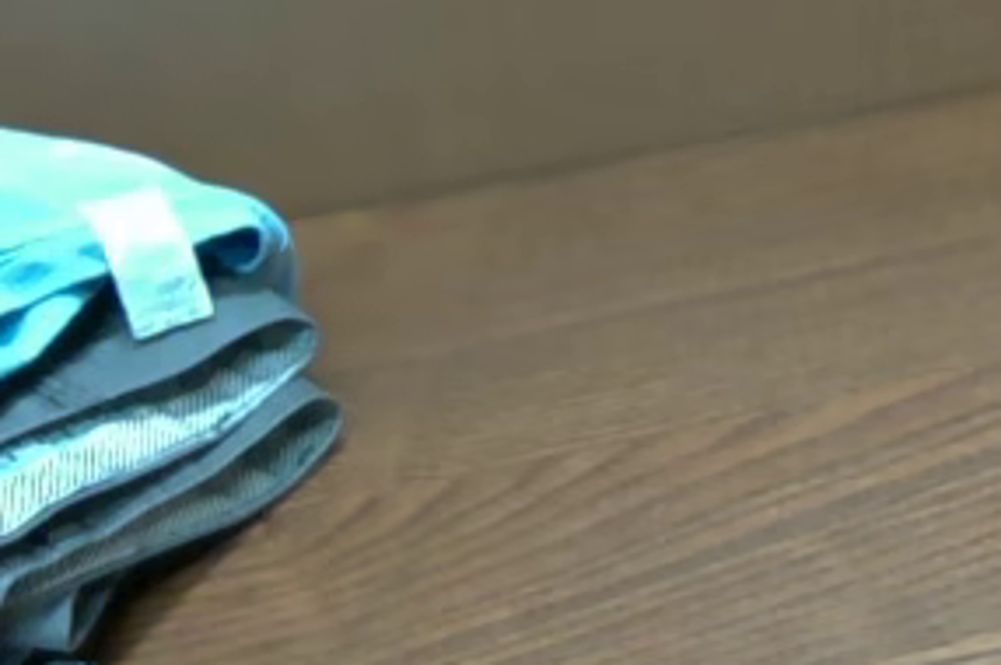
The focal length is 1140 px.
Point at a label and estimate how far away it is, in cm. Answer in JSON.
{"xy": [131, 218], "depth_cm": 36.8}
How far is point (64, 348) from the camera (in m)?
0.350
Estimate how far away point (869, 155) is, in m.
0.579
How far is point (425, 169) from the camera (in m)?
0.604
